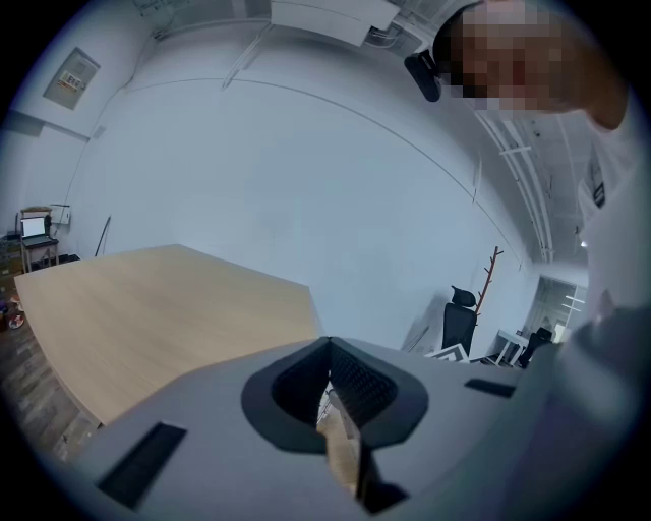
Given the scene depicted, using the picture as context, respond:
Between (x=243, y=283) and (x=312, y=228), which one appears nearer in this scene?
(x=243, y=283)

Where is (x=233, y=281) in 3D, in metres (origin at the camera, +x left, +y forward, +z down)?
(0.451, 0.679, 0.104)

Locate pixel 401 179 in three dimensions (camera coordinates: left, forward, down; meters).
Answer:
(-0.577, 1.028, -0.617)

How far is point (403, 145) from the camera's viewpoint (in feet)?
3.230

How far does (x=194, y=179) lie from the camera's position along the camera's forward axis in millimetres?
764

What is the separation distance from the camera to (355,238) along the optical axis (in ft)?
3.414

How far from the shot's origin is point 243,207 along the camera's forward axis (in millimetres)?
873

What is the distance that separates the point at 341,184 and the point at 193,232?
104.0 centimetres

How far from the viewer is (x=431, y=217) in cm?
113.1

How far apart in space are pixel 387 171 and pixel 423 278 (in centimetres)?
93.7

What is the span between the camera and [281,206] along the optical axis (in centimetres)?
91.9

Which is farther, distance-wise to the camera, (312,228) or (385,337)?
(385,337)

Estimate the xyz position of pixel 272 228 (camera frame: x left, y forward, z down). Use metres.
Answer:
(0.341, 0.932, -0.200)

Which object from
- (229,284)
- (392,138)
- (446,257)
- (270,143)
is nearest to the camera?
(229,284)

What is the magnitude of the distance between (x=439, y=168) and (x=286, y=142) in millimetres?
1309

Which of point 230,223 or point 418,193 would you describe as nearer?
point 230,223

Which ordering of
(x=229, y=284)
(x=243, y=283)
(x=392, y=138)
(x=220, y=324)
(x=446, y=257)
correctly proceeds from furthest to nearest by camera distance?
(x=446, y=257) → (x=392, y=138) → (x=243, y=283) → (x=229, y=284) → (x=220, y=324)

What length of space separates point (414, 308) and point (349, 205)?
1.073 metres

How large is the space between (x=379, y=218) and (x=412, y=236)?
331 mm

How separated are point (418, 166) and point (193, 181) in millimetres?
1679

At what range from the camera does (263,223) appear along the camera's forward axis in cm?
91.6

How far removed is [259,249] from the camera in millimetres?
938

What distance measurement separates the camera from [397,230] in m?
1.088
